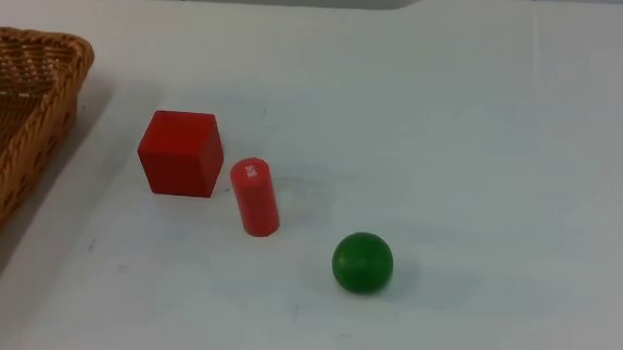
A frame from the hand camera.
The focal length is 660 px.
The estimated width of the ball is 41 millimeters.
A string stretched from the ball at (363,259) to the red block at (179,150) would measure 169 millimeters.
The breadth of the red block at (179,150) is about 70 millimeters.
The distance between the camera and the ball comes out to 444 millimeters.
